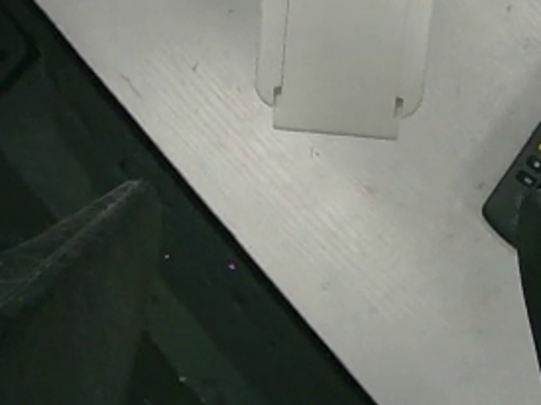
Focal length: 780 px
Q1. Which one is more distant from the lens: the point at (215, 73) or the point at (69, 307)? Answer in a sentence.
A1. The point at (215, 73), it's more distant.

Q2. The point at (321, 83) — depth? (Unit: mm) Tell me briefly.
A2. Depth: 156 mm.

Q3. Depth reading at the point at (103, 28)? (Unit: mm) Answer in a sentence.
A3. It's roughly 403 mm from the lens.

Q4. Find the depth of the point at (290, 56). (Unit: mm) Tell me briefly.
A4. Approximately 155 mm.

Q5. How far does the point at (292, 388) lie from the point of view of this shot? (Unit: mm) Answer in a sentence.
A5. Its depth is about 392 mm.

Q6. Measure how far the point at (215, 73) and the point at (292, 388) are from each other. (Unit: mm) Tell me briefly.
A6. About 159 mm apart.

